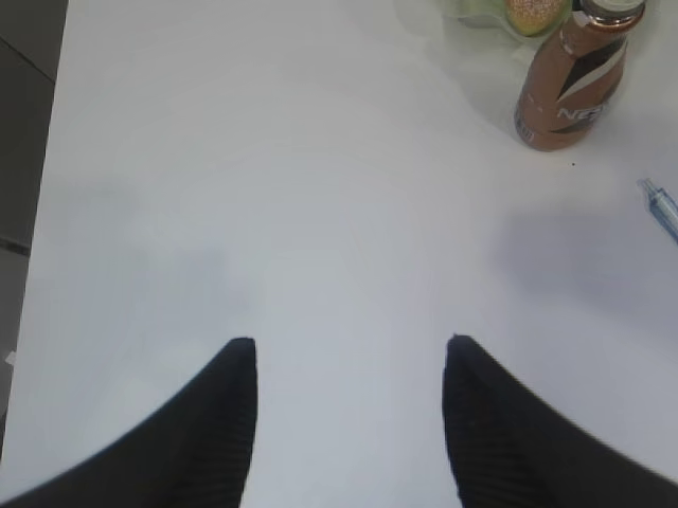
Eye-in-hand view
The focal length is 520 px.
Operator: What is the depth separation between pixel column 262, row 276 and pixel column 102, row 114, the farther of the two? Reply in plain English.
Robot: 6.7 centimeters more distance.
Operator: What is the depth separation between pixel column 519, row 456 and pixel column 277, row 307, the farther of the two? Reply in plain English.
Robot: 32.7 centimeters more distance.
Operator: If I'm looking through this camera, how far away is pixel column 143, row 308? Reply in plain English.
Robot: 41.8 centimeters.
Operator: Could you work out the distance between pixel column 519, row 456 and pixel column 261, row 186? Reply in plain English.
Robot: That's roughly 37.8 centimeters.
